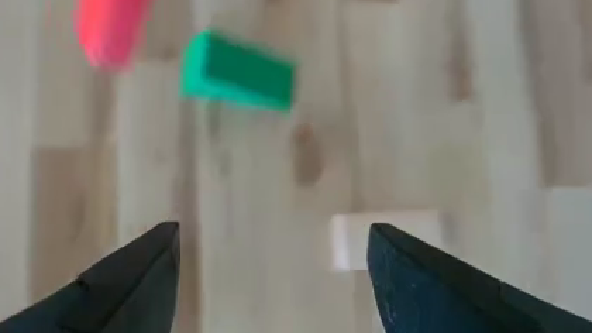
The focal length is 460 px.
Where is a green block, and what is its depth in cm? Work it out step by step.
Location: (234, 72)
Endpoints: (186, 61), (292, 77)
Apparent span = √((292 − 186)² + (77 − 61)²) = 107 px
Physical span ≈ 6.2 cm
Distance = focal length × physical span ÷ apparent span = 460 × 6.2 ÷ 107 = 26.7 cm
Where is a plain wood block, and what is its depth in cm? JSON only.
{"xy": [420, 223], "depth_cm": 25.8}
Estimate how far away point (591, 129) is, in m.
0.304
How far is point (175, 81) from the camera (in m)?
0.261
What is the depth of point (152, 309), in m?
0.080
